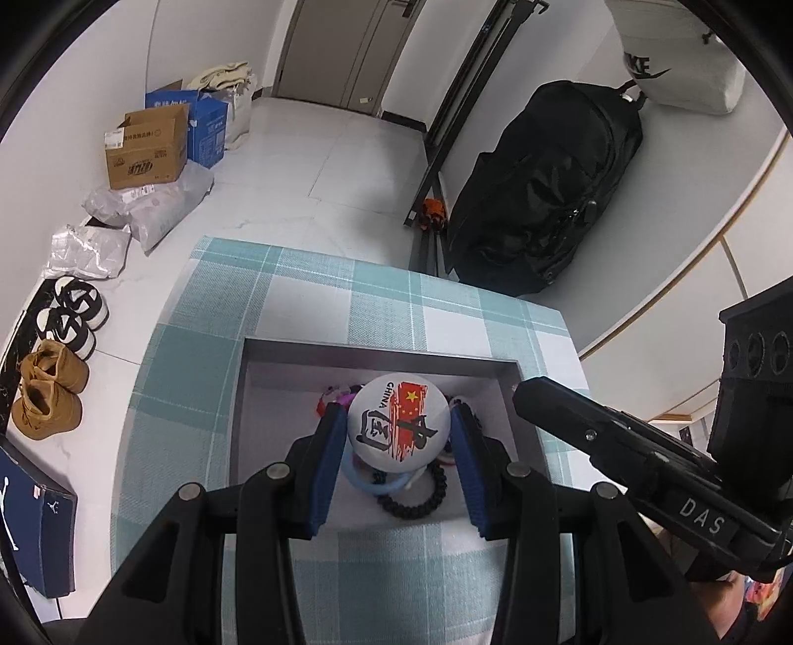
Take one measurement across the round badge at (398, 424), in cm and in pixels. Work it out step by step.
True span ≈ 3.9 cm
Edge pixels: (398, 373), (398, 472)
Span in the image = 472 - 373 = 99 px
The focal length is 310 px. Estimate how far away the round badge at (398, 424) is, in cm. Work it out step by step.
Distance = focal length · true span / span in the image = 310 · 3.9 / 99 = 12.2 cm
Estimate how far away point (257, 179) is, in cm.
99.7
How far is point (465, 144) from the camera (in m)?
1.05
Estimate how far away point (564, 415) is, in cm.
10.4
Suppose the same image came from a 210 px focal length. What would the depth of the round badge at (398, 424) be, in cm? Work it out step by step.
Distance = focal length · true span / span in the image = 210 · 3.9 / 99 = 8.3 cm
